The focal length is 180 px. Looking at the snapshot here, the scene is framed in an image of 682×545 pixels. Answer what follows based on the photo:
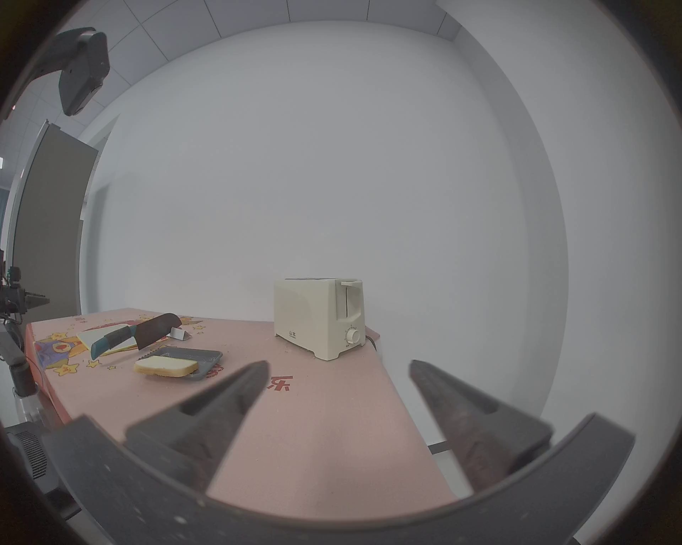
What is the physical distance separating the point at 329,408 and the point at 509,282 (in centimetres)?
90.1

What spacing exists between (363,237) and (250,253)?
0.419 m

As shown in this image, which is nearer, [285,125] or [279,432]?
[279,432]

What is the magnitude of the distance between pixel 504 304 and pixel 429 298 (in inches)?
15.61

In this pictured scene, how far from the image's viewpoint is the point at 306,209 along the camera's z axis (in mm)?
646

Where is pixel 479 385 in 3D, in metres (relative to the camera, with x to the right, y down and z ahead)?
(0.634, 0.526, 0.636)

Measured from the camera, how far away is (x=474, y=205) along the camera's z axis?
26.22 inches

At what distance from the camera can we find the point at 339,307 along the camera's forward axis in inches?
14.67

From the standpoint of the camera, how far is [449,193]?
0.664 m

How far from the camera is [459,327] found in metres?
0.643

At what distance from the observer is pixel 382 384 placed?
0.259 metres

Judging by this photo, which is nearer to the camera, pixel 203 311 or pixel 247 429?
pixel 247 429

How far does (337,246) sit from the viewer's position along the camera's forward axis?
0.644m

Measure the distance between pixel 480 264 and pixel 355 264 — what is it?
53.1cm

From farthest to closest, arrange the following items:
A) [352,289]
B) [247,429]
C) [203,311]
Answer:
1. [203,311]
2. [352,289]
3. [247,429]

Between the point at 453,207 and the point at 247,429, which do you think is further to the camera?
the point at 453,207

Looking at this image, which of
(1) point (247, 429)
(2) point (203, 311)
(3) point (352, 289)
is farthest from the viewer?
(2) point (203, 311)

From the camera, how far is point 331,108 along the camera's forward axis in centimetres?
65.8

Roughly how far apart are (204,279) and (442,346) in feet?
3.204

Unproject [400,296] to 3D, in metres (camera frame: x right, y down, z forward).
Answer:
(0.212, 0.091, 0.643)

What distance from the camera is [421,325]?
0.641m

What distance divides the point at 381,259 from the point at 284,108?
810 mm

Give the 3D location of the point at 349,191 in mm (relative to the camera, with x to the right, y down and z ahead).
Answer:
(32, -294, 652)
